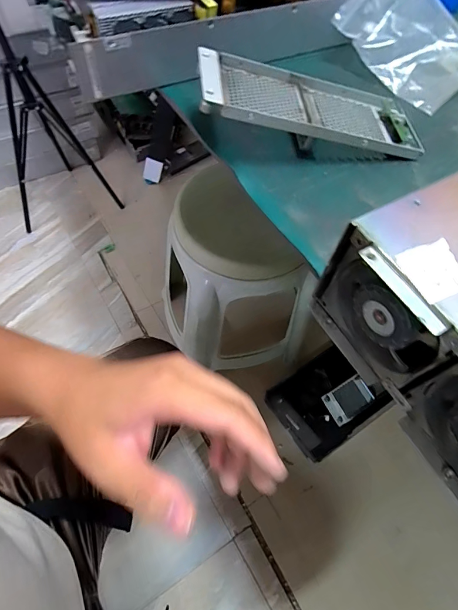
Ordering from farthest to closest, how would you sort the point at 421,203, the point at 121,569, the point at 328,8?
the point at 121,569 → the point at 328,8 → the point at 421,203

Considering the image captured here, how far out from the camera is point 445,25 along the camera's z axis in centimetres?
41.9

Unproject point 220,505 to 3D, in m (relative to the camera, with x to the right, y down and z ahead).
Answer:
(-0.020, 0.472, 0.839)

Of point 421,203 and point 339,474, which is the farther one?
point 339,474

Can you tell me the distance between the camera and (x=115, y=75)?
0.36 metres

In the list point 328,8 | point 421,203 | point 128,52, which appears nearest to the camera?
point 421,203

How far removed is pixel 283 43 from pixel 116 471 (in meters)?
0.49

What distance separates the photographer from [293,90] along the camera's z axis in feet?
1.17

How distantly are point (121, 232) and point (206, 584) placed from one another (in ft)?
3.36

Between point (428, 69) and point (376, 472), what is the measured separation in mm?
853

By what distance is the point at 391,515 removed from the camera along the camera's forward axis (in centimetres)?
86.0

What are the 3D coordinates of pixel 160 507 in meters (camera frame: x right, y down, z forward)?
(-0.033, 0.099, 0.175)

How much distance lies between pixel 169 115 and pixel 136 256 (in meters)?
0.57

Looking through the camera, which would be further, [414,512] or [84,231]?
[84,231]

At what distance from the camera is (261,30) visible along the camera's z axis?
0.41 meters

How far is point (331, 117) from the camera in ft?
1.18

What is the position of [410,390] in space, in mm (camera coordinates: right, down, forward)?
(112, 53, 221)

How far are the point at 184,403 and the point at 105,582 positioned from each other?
78.2cm

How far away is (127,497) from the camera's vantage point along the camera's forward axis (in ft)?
0.60

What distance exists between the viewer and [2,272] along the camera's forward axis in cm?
111.5

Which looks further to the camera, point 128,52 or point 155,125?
point 155,125

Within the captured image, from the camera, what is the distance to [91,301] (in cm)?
110.0

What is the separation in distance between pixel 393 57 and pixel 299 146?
0.20 m
